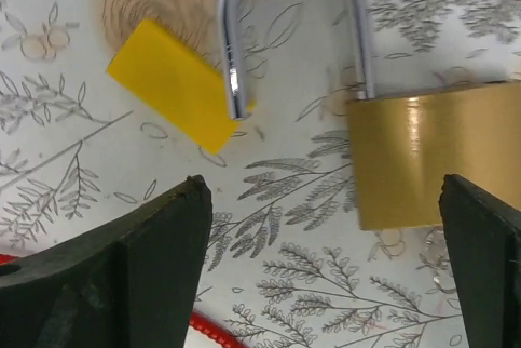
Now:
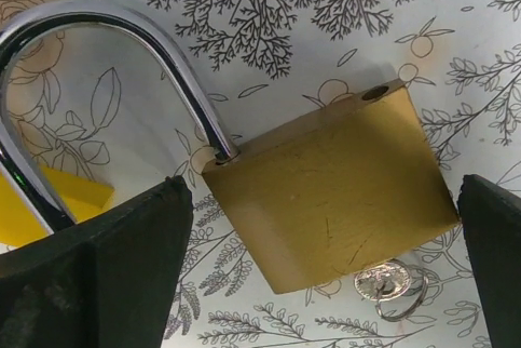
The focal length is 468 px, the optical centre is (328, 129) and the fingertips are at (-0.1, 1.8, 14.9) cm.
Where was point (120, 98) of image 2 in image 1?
[295, 29]
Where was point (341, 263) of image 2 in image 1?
[431, 212]
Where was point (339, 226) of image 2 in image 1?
[435, 181]
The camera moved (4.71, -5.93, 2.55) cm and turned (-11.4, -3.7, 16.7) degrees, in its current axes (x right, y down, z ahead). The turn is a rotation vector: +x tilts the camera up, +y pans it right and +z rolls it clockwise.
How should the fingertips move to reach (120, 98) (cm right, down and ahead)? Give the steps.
Same point in image 1: (295, 29)
Lens distortion: small
With the camera's turn undone = (295, 29) rotated by (11.4, 3.7, -16.7) degrees = (281, -62)
Disparity in x = 281 - 120 = 161 px
Pixels from centre = 281 - 328 = -47 px
Depth = (focal length × move right - pixels from centre × move ahead) / disparity = (468 × 4.71 - (-47) × 2.55) / 161 = (2204.28 - (-119.85)) / 161 = 2324.13 / 161 = 14.4 cm
Right of the camera = (x - centre x) × depth / focal length = (120 - 328) × 14.4 / 468 = -6.4 cm
Down from the camera = (y - centre y) × depth / focal length = (98 - 129) × 14.4 / 468 = -1.0 cm
From the fingertips = (right, down, depth) - fingertips = (-6.4, -1.0, 14.4) - (-0.1, 1.8, 14.9) = (-6.3, -2.8, -0.5) cm
If I closed now, would that point be between the fingertips? no
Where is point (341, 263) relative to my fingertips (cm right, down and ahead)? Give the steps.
Same point in image 1: (431, 212)
Lens distortion: small
With the camera's turn undone = (431, 212) rotated by (11.4, 3.7, -16.7) degrees = (468, 82)
Disparity in y = 82 - 263 = -181 px
Pixels from centre = 82 - 129 = -47 px
Depth = (focal length × move down - pixels from centre × move ahead) / disparity = (468 × (-5.93) - (-47) × 2.55) / (-181) = (-2775.24 - (-119.85)) / (-181) = -2655.39 / (-181) = 14.7 cm
Right of the camera = (x - centre x) × depth / focal length = (341 - 328) × 14.7 / 468 = 0.4 cm
Down from the camera = (y - centre y) × depth / focal length = (263 - 129) × 14.7 / 468 = 4.2 cm
From the fingertips = (right, down, depth) - fingertips = (0.4, 4.2, 14.7) - (-0.1, 1.8, 14.9) = (0.5, 2.4, -0.2) cm
If I closed now, would that point be between the fingertips? maybe
